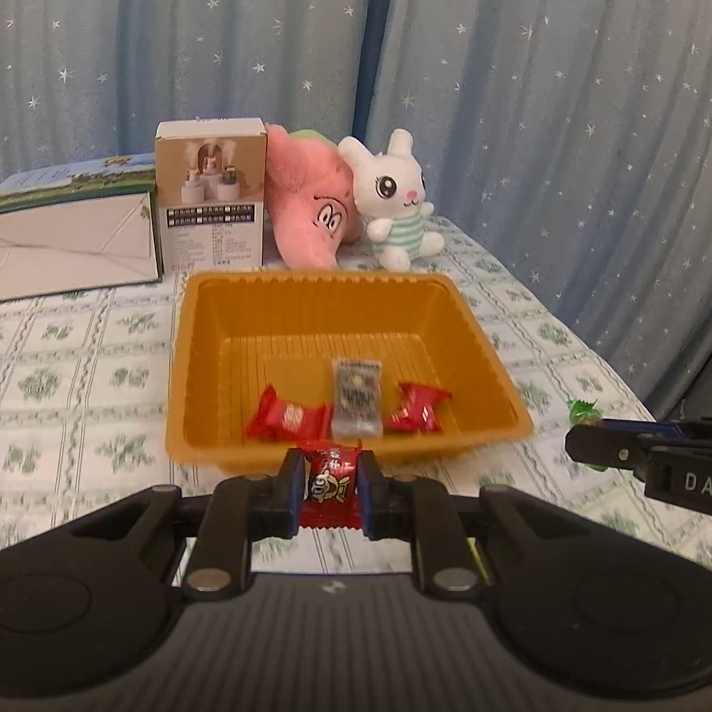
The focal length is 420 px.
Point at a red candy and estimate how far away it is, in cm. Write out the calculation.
Location: (276, 419)
Edge pixels: (256, 410), (327, 434)
Size in the image = sqrt((327 - 256)^2 + (434 - 410)^2) = 75 px
Real size ≈ 5.8 cm
Depth = focal length * real size / size in the image = 420 * 5.8 / 75 = 32.5 cm
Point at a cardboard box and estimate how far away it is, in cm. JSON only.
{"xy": [76, 225], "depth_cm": 40.7}
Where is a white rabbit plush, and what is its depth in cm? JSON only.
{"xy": [389, 187], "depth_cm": 49.5}
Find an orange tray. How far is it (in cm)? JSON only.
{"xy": [252, 332], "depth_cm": 42.2}
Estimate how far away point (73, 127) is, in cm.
60.5
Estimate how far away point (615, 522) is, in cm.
29.8
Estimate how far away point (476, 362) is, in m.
0.365
